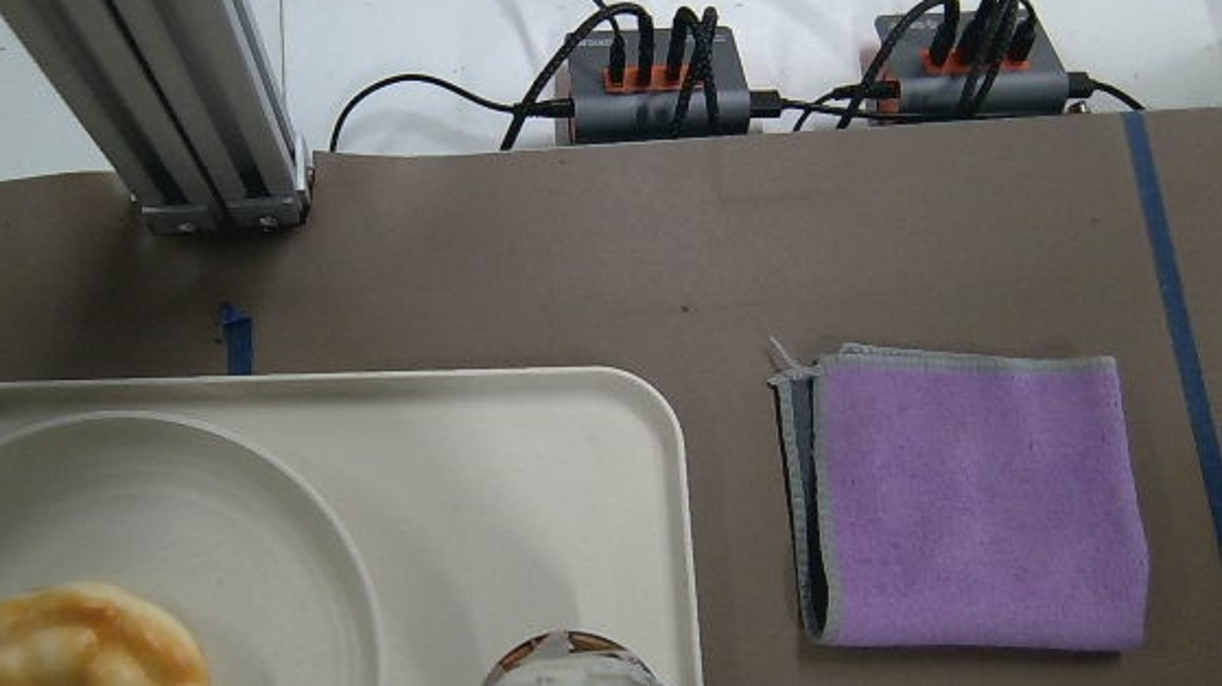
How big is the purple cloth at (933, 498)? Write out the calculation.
Actual size ≈ 12.4 cm
Endpoints: (815, 495), (1138, 504)
Apparent size = √((1138 − 815)² + (504 − 495)²) = 323 px
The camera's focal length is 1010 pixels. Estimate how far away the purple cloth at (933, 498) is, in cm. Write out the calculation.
Distance from the camera = focal length × actual size ÷ apparent size = 1010 × 12.4 ÷ 323 = 38.8 cm
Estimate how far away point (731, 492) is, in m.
0.409
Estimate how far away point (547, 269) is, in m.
0.429
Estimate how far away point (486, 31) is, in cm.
57.3
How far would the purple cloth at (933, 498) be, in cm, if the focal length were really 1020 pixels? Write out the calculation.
Distance from the camera = focal length × actual size ÷ apparent size = 1020 × 12.4 ÷ 323 = 39.2 cm
